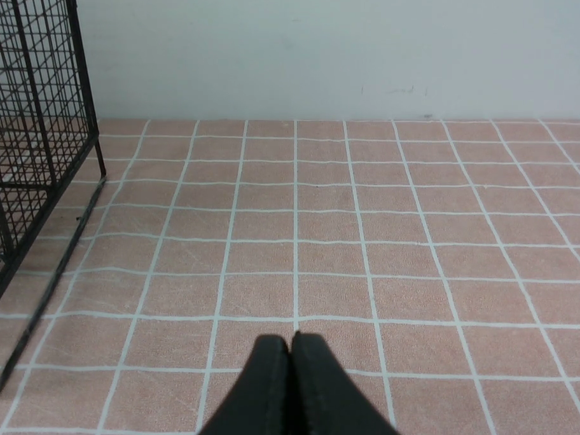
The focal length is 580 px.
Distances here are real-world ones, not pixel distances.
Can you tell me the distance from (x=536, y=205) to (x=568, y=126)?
6.70 inches

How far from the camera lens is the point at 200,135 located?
57.8cm

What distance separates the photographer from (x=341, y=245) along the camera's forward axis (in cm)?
43.1

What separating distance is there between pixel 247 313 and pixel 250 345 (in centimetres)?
2.7

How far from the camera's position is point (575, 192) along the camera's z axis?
1.622 ft

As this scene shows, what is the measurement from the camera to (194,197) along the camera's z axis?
1.585 feet

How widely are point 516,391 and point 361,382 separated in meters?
0.084

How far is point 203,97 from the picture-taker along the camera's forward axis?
60.5cm

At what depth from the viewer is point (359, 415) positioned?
83 millimetres

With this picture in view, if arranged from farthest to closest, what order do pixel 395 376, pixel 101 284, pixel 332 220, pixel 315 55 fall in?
pixel 315 55, pixel 332 220, pixel 101 284, pixel 395 376

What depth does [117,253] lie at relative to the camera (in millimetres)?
418

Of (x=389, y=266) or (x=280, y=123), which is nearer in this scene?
(x=389, y=266)

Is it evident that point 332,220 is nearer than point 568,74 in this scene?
Yes

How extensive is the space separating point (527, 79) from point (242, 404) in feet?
1.939

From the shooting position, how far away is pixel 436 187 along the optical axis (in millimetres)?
499

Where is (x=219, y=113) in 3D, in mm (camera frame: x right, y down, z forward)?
(-76, -111, 615)

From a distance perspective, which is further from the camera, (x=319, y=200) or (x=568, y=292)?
(x=319, y=200)

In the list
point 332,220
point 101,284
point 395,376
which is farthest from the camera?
point 332,220

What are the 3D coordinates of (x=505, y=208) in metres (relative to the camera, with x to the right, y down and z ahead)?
(0.173, -0.007, 0.473)

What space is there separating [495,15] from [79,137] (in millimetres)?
405

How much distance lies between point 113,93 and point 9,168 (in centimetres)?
15.6

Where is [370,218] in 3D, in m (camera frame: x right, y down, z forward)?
(0.064, 0.001, 0.459)

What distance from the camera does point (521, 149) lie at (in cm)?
55.7
